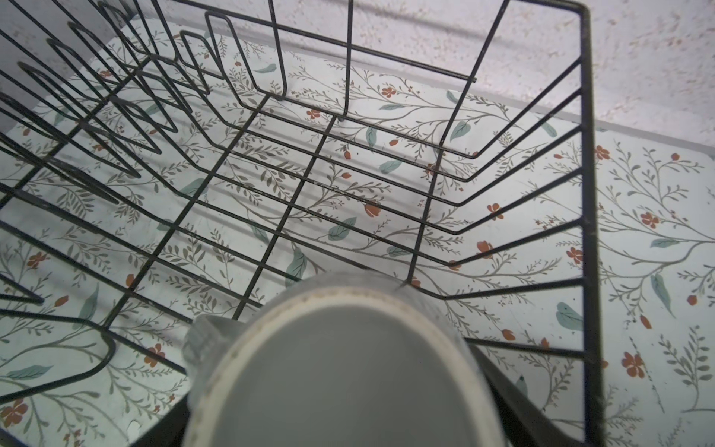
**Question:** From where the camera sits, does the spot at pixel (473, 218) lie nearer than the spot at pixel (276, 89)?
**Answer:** Yes.

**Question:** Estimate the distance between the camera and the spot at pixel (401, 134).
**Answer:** 27.4 cm.

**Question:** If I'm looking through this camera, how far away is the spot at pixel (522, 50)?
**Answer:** 28.5 cm.

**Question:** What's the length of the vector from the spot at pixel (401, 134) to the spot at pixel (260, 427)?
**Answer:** 26.2 cm.

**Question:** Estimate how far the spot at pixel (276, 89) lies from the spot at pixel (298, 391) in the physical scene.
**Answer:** 30.7 cm.

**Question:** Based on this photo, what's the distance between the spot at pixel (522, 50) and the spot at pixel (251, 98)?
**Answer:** 31.5 cm.

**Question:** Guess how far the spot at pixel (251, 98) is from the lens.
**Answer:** 28.9 cm.

